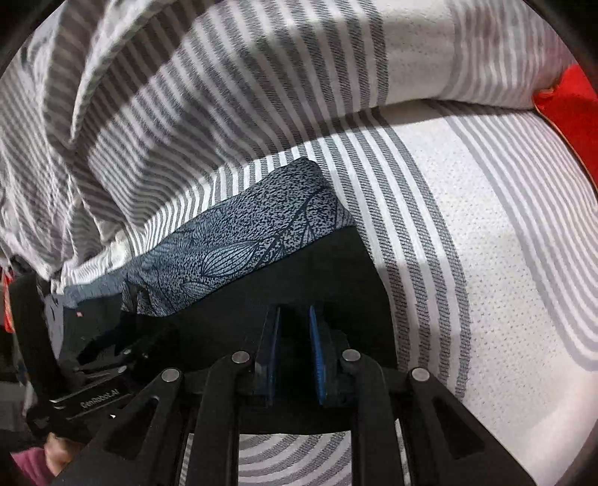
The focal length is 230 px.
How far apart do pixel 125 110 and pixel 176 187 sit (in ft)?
0.373

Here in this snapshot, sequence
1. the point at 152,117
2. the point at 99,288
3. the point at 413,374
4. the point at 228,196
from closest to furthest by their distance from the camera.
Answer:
the point at 413,374
the point at 152,117
the point at 228,196
the point at 99,288

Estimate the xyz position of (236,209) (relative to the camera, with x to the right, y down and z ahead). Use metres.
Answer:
(-0.039, -0.029, 0.155)

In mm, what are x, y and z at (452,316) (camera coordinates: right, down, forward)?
(94, 38, 106)

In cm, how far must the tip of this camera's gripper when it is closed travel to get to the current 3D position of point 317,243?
4.4

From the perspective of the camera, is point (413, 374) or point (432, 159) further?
point (432, 159)

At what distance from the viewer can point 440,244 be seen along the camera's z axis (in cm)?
12.2

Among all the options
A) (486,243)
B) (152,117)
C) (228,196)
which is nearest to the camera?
(486,243)

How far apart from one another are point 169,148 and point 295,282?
158mm

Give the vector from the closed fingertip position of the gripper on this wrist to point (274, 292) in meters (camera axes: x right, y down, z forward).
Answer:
(-0.012, -0.011, 0.010)

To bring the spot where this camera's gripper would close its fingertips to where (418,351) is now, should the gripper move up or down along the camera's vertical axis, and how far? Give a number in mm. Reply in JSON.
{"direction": "down", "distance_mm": 21}

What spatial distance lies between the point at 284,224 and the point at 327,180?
57mm

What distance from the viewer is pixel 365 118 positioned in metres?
0.176

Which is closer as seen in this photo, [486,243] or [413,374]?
[413,374]

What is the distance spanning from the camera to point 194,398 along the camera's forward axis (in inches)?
2.36

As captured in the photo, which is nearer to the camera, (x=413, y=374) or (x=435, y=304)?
(x=413, y=374)

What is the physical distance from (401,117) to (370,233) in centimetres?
11.9

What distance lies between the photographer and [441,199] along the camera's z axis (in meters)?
0.130

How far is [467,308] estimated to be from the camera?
0.103m

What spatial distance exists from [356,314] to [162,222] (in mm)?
252

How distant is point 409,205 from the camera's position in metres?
0.138

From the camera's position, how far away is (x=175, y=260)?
0.171 m

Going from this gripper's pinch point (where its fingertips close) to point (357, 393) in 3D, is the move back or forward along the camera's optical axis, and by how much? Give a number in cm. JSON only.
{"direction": "back", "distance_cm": 7.0}

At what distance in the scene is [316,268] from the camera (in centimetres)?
13.5

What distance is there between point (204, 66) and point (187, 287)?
15.9 centimetres

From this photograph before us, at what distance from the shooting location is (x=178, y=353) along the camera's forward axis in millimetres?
148

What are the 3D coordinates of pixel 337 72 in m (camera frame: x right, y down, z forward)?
(0.029, -0.116, 0.113)
